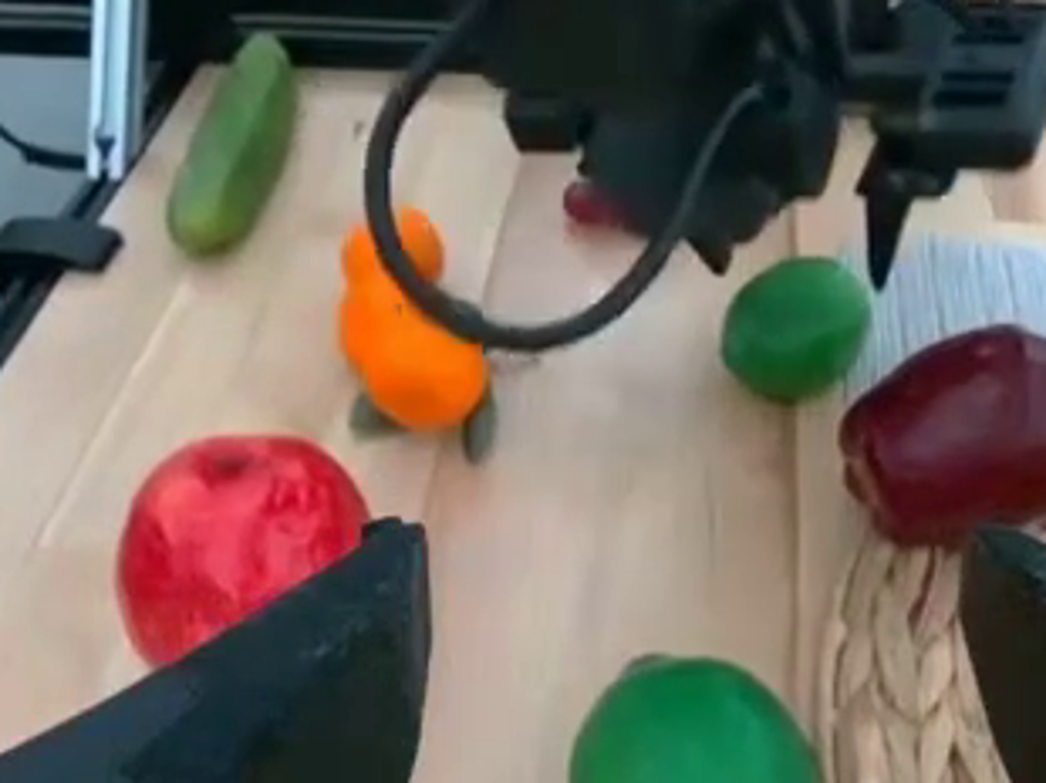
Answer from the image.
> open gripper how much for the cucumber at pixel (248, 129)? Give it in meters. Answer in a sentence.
It's about 0.043 metres across.
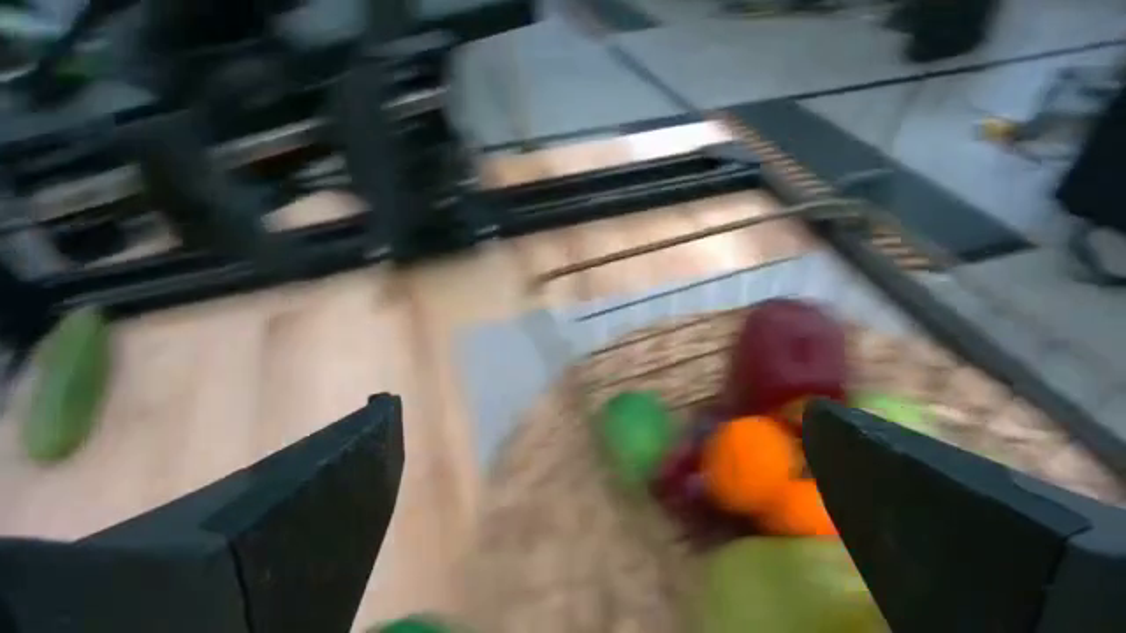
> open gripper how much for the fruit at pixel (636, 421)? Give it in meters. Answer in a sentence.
It's about 0.041 metres across.
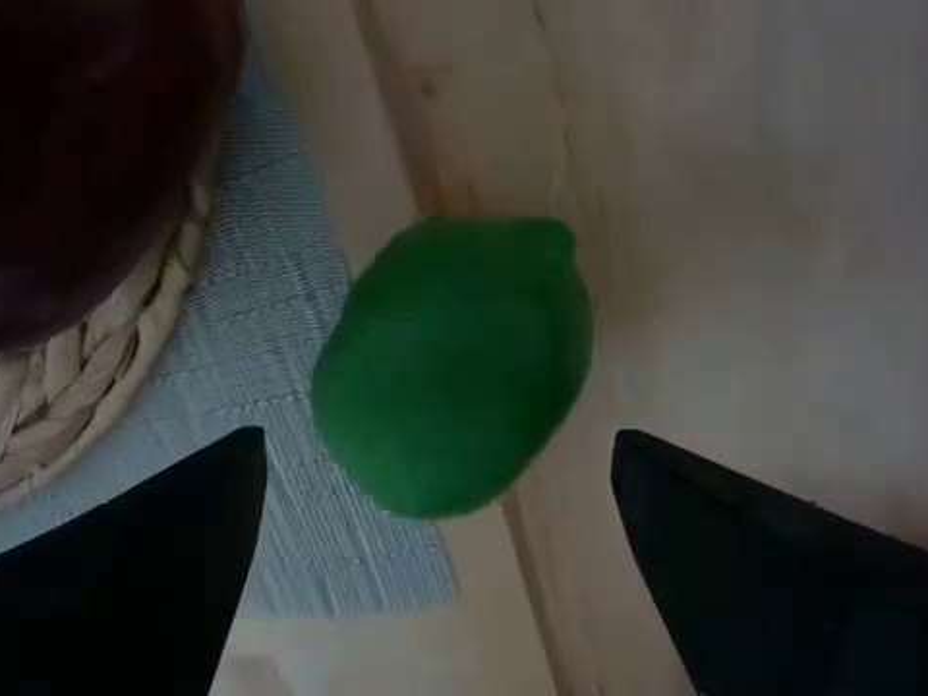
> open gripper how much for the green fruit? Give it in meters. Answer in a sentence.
It's about 0.047 metres across.
